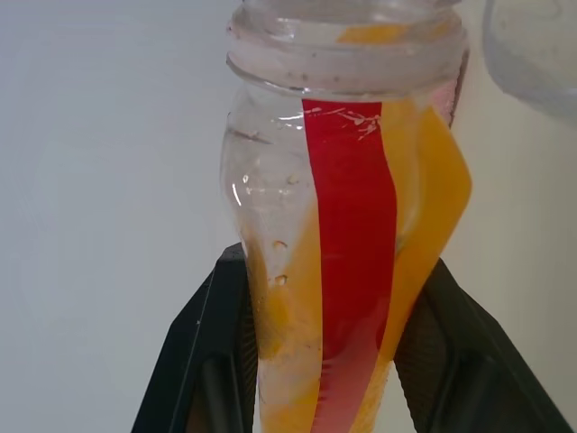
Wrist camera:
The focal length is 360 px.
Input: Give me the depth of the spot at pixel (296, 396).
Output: 3.2 inches.
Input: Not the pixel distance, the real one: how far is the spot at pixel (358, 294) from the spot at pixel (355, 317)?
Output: 0.2 inches.
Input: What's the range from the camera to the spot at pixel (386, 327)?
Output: 2.7 inches.
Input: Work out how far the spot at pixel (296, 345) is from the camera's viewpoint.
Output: 2.8 inches.
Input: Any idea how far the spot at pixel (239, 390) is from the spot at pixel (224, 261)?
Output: 1.0 inches.
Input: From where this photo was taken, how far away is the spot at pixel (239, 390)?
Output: 2.5 inches.
